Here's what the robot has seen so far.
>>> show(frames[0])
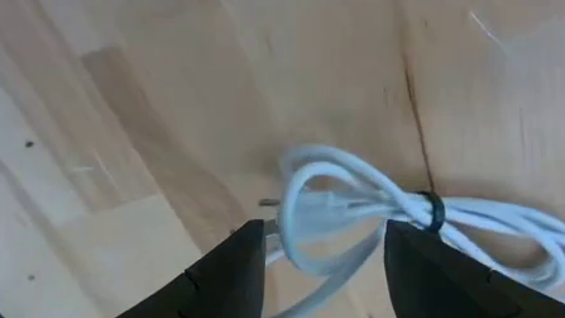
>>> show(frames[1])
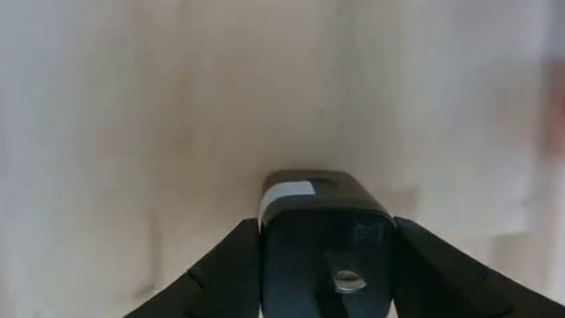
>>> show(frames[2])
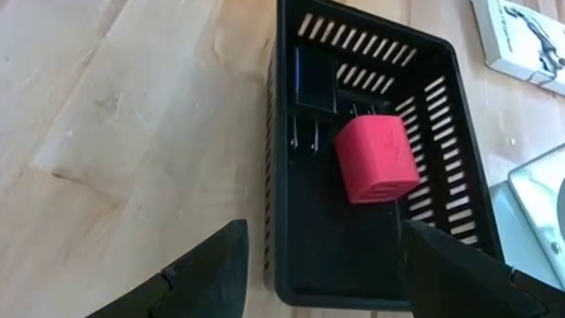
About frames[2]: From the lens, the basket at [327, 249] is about 211 millimeters away.
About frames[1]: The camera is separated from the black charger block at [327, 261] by 92 millimeters.
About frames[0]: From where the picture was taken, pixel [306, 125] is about 119 millimeters away.
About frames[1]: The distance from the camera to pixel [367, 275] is 93 millimeters.
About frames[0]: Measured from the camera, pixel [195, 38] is 110 millimeters away.
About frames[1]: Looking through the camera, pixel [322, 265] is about 92 millimeters away.
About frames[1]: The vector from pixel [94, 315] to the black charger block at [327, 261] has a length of 86 millimeters.
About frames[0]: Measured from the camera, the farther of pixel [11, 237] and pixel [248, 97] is pixel [11, 237].
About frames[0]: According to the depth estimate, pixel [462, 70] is 108 millimeters from the camera.
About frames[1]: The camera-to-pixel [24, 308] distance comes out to 129 millimeters.
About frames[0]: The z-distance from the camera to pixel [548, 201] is 124 millimeters.
